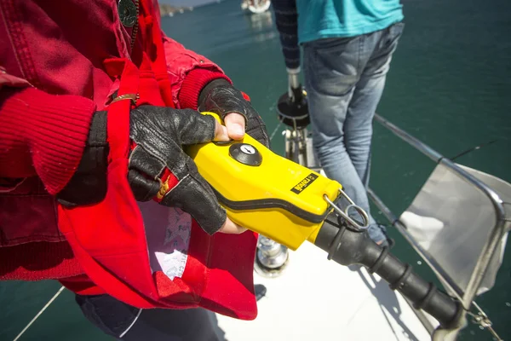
Operator: Please compare the leather glove at column 152, row 164 and the black fingerless glove at column 232, row 103 and say which is nearer to the camera.
Robot: The leather glove.
Operator: Please compare the surface at column 108, row 56 and the surface at column 345, row 12 and say which is nearer to the camera.
Robot: The surface at column 108, row 56.
Operator: Less than 800 mm between the lens and the surface at column 171, row 173?
Robot: Yes.
Operator: Estimate the distance that separates the black fingerless glove at column 232, row 103 and the leather glove at column 152, row 164. A rough figure will do.
Robot: About 169 mm.
Operator: what is distance of the surface at column 216, row 137 to the camera
A rough figure will do.
Robot: About 441 mm.
